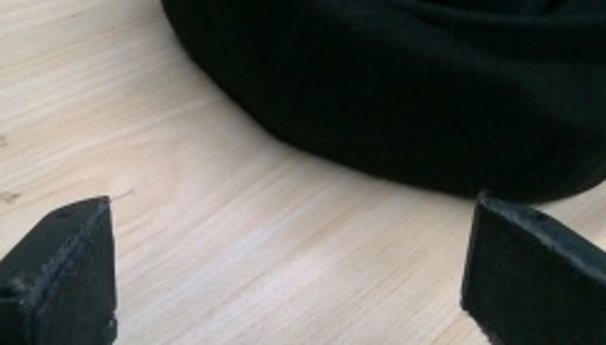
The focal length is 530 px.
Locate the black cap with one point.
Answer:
(460,40)

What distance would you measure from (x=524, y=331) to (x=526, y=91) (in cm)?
9.9

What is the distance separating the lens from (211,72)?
21.4 cm

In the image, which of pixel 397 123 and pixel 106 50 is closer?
pixel 397 123

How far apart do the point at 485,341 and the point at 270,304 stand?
0.065 metres

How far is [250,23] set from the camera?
18.1 cm

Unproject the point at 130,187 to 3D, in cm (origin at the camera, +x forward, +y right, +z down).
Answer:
(18.0, -6.0, 0.5)

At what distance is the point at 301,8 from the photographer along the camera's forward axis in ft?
0.559

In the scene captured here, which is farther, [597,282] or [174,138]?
[174,138]

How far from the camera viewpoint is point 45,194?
0.566ft

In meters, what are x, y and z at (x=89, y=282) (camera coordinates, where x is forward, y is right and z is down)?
(0.082, -0.035, 0.018)

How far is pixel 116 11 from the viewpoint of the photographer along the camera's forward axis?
0.244m

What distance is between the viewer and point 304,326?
0.157 m

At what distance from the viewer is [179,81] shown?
0.715 feet

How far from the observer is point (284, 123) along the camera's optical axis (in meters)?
0.194

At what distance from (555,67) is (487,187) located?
0.142ft

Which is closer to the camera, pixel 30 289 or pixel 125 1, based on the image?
pixel 30 289

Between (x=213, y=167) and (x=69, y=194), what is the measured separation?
5.1 centimetres
